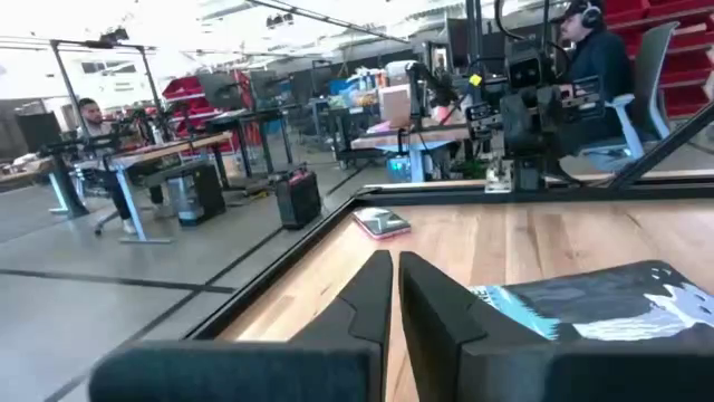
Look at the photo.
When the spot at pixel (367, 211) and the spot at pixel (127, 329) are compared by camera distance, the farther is the spot at pixel (127, 329).
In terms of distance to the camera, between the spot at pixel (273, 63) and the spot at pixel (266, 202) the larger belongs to the spot at pixel (273, 63).
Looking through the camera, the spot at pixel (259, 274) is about 0.5 meters away.
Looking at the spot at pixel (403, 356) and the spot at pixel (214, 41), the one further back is the spot at pixel (214, 41).
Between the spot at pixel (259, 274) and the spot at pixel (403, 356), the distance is 0.3 meters.
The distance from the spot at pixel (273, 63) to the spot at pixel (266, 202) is 2.4 meters.
